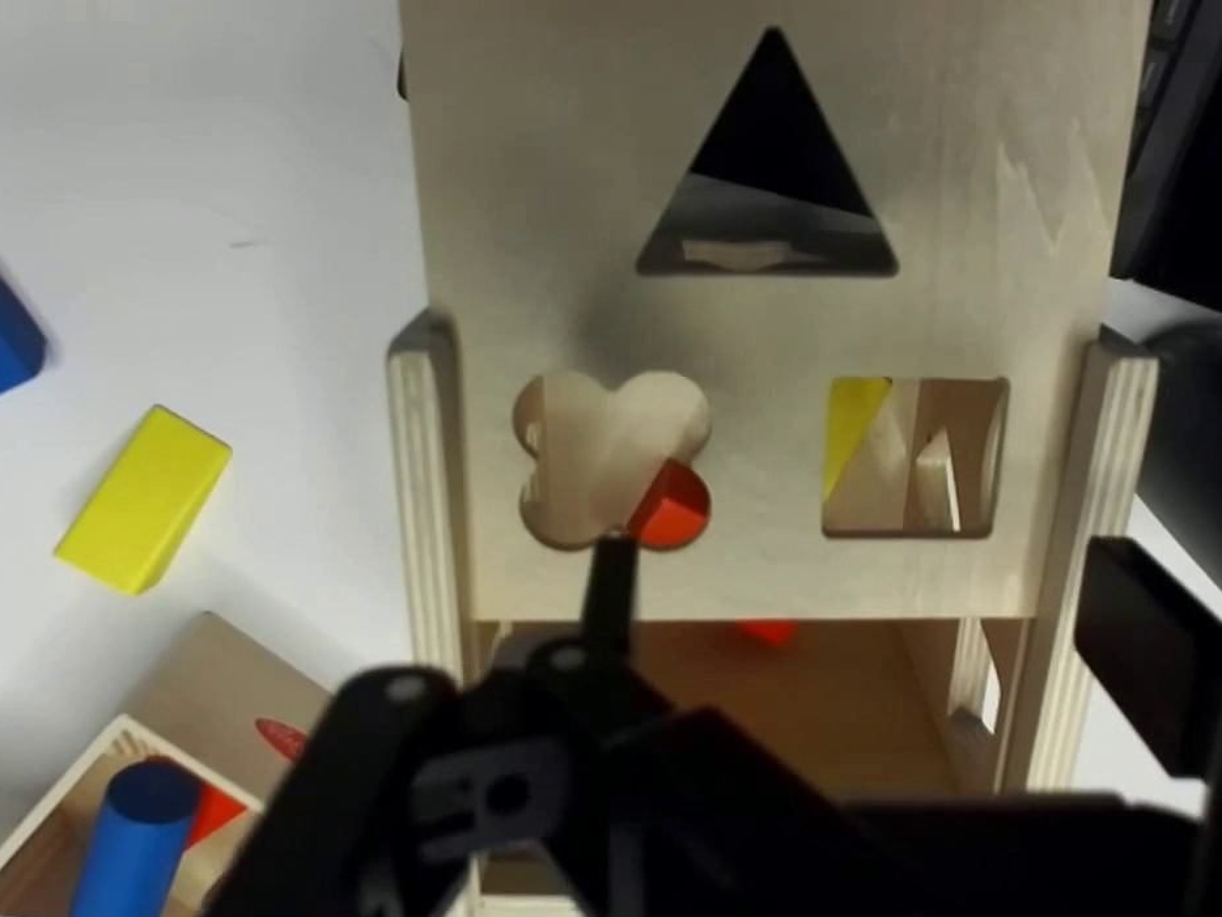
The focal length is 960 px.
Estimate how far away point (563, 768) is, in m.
0.113
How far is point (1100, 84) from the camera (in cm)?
16.7
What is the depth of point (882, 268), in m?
0.182
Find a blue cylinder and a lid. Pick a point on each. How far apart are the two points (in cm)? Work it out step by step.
Blue cylinder: at (136, 849), depth ≈ 32.4 cm
Lid: at (751, 326), depth ≈ 18.3 cm
Difference in the image plane ≈ 25.0 cm
Depth difference = 32.4 - 18.3 = 14.1 cm
Straight-line distance = sqrt(difference in the image plane^2 + depth difference^2) = sqrt(25.0^2 + 14.1^2) = 28.7 cm
